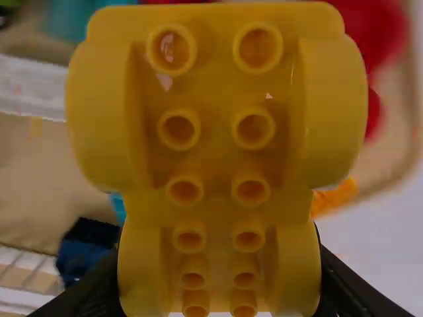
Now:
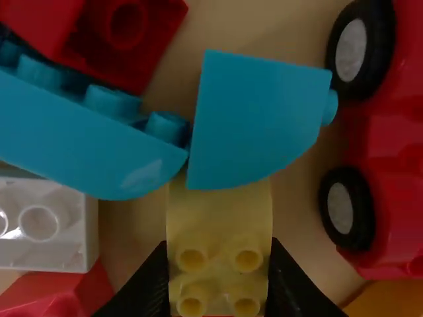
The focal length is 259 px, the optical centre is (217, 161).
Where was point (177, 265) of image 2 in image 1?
moved
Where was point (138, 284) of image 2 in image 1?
on the gripper
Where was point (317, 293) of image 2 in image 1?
on the gripper
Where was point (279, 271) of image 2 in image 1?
on the gripper
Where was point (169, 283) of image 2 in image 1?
on the gripper
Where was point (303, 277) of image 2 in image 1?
on the gripper
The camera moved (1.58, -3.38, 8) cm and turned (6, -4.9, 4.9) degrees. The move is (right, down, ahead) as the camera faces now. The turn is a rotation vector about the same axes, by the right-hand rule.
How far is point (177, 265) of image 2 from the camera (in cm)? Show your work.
Same point in image 1: it moved, so can't triangulate
Estimated depth ≈ 7.5 cm
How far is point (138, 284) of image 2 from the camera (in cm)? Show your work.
Same point in image 1: it moves with the camera, so can't triangulate
Estimated depth ≈ 6.3 cm
